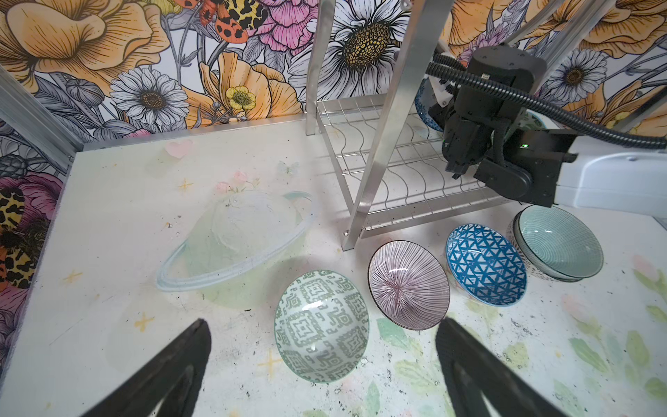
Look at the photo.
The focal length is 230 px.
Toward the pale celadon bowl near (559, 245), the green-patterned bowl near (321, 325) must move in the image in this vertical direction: up.
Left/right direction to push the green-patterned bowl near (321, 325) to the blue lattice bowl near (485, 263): right.
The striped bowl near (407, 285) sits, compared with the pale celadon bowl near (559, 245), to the left in the photo.
